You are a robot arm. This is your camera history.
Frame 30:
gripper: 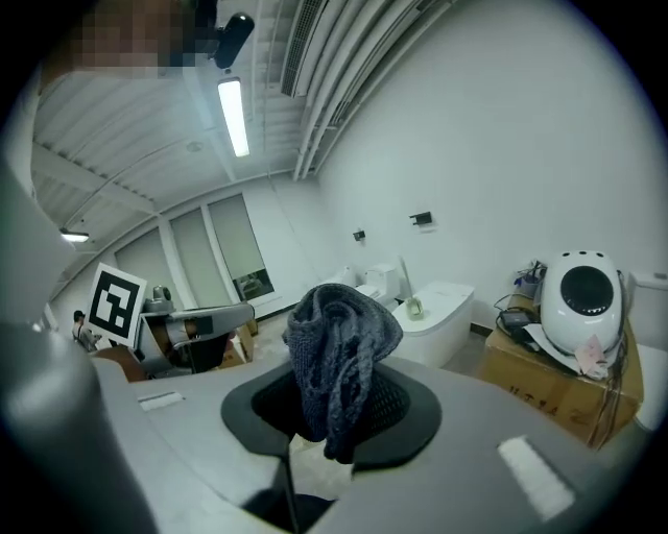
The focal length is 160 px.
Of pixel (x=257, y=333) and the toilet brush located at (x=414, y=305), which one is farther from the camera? pixel (x=257, y=333)
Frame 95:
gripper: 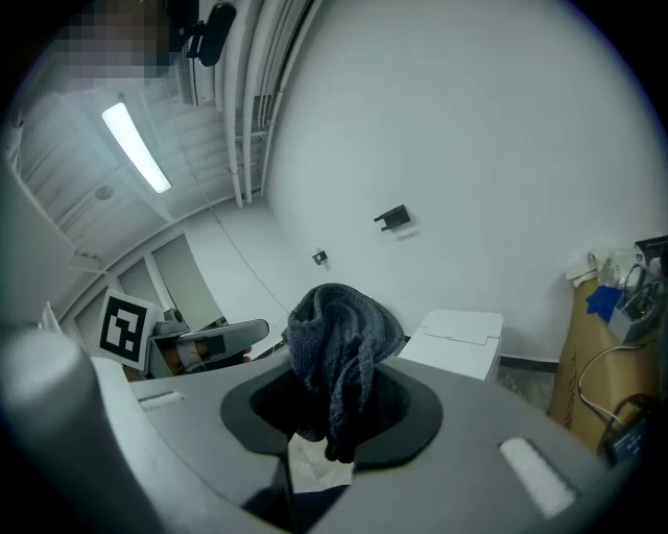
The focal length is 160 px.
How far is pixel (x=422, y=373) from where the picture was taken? approx. 7 cm
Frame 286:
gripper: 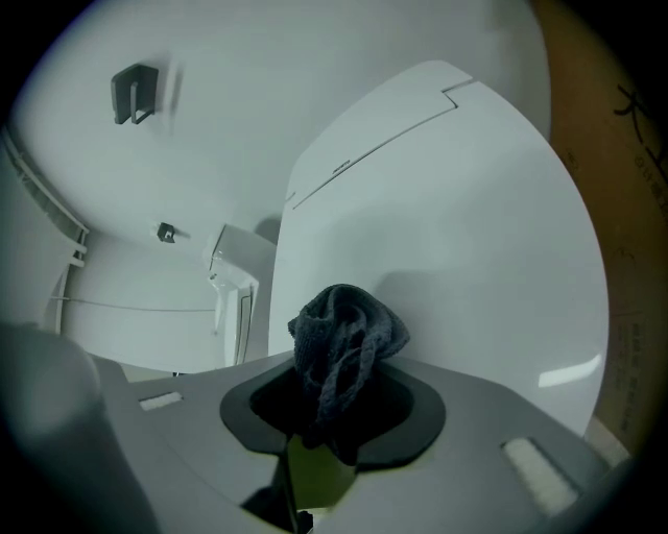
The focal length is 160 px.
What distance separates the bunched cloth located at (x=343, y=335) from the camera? approx. 9 cm
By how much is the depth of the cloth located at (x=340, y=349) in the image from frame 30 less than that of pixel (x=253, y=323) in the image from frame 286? 57 cm
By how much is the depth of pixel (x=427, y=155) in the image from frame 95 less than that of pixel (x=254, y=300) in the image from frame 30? 237 cm
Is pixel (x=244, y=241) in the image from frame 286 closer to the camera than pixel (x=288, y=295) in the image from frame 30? yes
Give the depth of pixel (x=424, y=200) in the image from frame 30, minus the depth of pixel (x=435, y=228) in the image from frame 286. 115 cm
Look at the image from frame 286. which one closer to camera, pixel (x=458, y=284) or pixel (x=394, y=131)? pixel (x=458, y=284)
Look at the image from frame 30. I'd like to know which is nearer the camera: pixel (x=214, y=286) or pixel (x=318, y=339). pixel (x=318, y=339)
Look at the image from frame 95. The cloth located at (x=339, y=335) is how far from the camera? approx. 9 cm
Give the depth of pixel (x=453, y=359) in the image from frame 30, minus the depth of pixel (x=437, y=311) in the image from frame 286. 89 cm
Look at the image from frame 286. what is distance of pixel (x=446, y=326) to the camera approx. 8 cm
